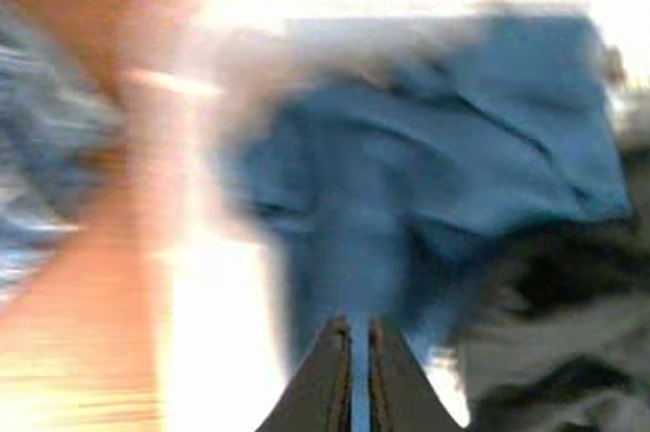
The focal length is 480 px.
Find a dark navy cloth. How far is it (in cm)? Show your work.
Location: (394, 175)
Edges: (287, 251), (611, 131)
Apparent size = √((611 - 287)² + (251 - 131)²) = 346 px
Real size ≈ 19.0 cm
Depth = focal length · real size / apparent size = 480 · 19.0 / 346 = 26.4 cm
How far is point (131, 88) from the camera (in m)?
0.30
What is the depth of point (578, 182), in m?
0.25
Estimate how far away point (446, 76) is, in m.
0.27
